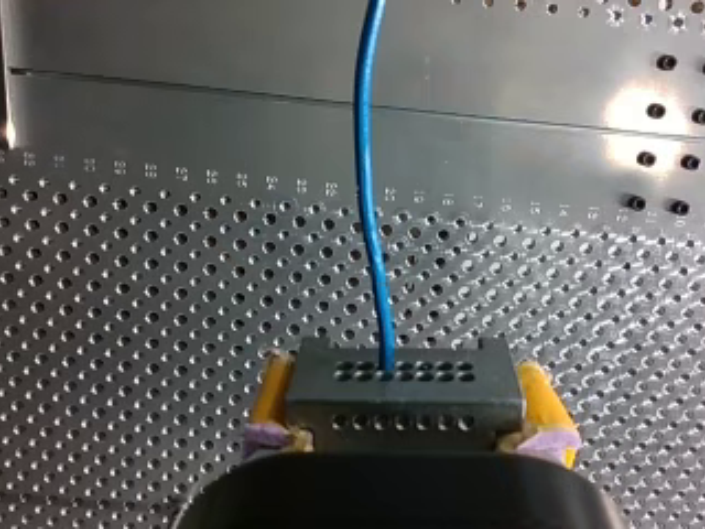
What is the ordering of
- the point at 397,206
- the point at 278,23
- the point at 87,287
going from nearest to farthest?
the point at 278,23, the point at 397,206, the point at 87,287

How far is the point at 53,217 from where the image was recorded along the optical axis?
18.34 inches

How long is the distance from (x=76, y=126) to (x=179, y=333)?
6.07 inches

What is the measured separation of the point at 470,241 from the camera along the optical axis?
458mm

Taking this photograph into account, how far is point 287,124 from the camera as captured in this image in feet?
1.44

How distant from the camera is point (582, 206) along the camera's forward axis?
0.44m

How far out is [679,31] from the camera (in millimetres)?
409

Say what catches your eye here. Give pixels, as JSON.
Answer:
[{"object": "dark connector", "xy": [402, 382]}]

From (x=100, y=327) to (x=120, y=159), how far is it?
0.12 meters

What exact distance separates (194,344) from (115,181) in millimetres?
125

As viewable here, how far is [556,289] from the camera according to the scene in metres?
0.46

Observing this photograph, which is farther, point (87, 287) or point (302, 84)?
point (87, 287)

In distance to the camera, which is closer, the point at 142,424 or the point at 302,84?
the point at 302,84

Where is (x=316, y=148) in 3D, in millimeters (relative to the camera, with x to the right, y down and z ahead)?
(-24, -76, 443)

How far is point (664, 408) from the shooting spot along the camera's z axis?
483 mm

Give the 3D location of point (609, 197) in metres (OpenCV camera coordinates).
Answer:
(0.173, -0.046, 0.440)

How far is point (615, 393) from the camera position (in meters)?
0.48

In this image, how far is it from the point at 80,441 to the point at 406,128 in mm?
338
